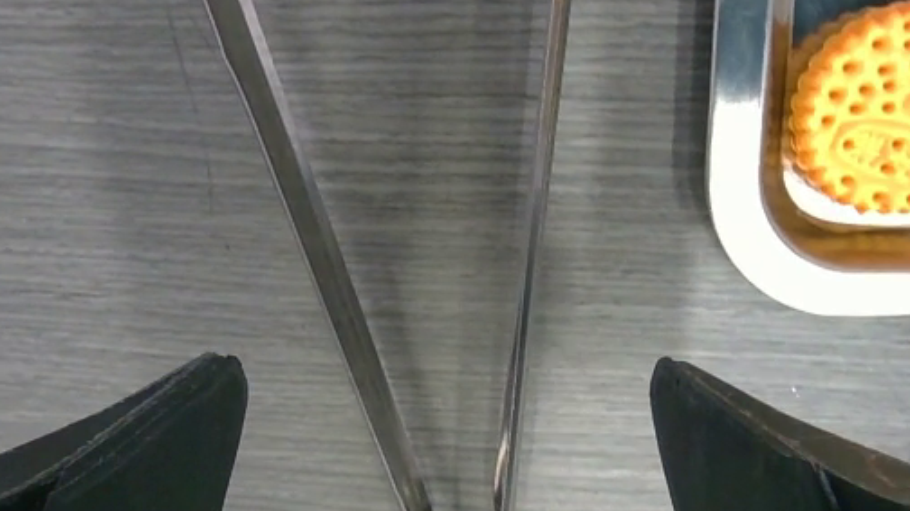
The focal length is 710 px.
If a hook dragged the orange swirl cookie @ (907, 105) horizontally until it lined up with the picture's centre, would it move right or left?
left
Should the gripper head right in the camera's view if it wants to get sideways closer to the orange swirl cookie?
yes
